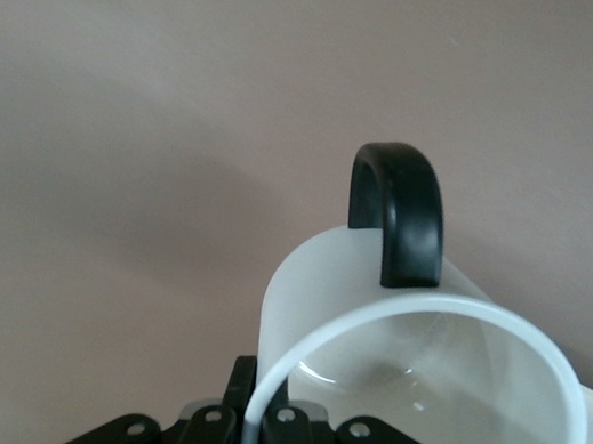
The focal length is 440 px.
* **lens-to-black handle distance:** 11.9 centimeters
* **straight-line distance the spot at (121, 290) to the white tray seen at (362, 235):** can't see any white tray
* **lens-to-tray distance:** no tray visible
